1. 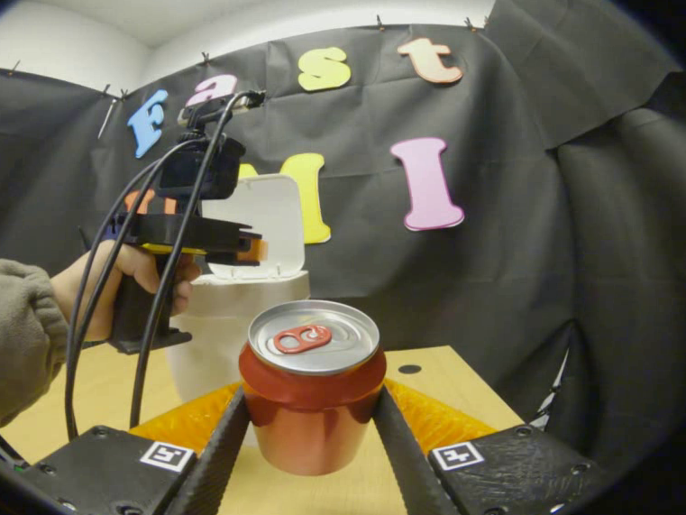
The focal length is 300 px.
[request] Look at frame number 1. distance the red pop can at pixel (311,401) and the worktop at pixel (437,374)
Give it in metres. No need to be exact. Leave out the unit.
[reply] 0.61
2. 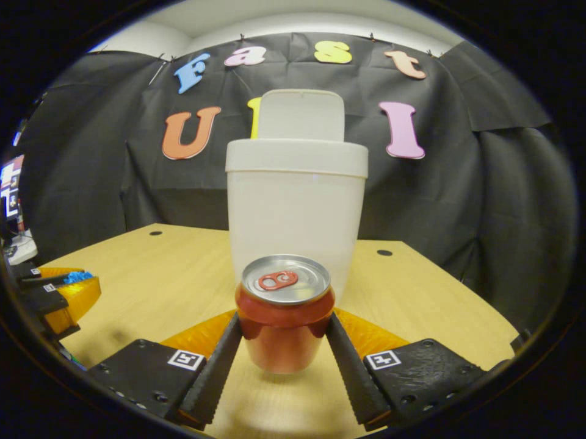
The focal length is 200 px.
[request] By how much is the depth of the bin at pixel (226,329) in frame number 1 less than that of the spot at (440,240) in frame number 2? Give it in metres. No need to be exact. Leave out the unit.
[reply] 0.36
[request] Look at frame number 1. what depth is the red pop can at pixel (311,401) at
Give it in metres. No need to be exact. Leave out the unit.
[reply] 0.09
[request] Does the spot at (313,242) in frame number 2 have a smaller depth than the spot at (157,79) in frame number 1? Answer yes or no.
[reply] yes
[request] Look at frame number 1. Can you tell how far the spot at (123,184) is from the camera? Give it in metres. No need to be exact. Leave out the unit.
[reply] 0.91
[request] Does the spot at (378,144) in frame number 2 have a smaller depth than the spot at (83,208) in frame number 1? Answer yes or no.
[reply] yes
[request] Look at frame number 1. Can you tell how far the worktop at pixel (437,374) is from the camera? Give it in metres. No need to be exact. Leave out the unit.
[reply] 0.59
